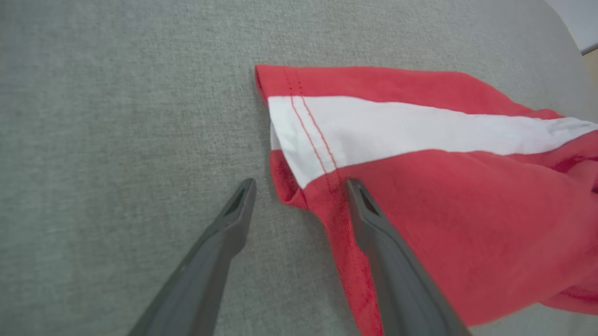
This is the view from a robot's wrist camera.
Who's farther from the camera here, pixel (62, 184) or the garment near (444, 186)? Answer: The garment near (444, 186)
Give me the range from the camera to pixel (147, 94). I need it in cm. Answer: 9.4 centimeters
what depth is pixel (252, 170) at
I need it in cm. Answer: 10.0 centimeters
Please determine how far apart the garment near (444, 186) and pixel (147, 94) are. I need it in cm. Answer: 14.0 centimeters
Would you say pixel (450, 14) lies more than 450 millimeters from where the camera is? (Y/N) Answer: N
